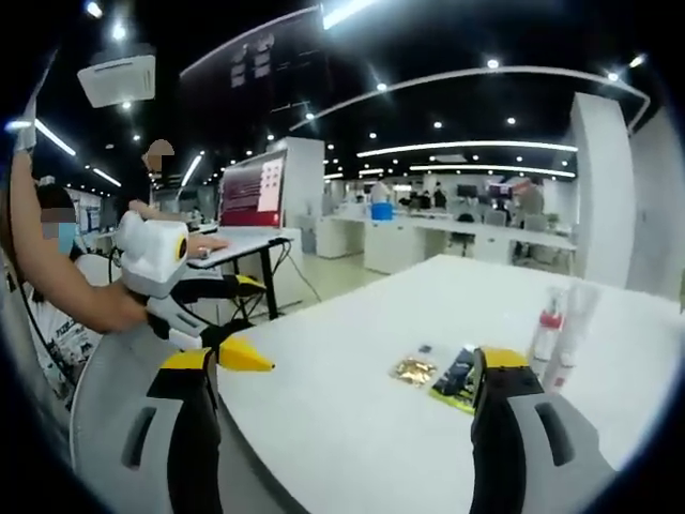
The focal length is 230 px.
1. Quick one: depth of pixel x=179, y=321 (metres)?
approximately 0.163 m
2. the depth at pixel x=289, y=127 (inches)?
approximately 170.0 in
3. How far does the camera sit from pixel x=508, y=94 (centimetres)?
approximately 208.7 cm
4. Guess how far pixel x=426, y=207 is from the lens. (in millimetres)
approximately 5282 mm
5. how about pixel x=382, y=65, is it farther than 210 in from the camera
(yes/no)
no
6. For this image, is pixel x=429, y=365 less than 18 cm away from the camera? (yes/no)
no
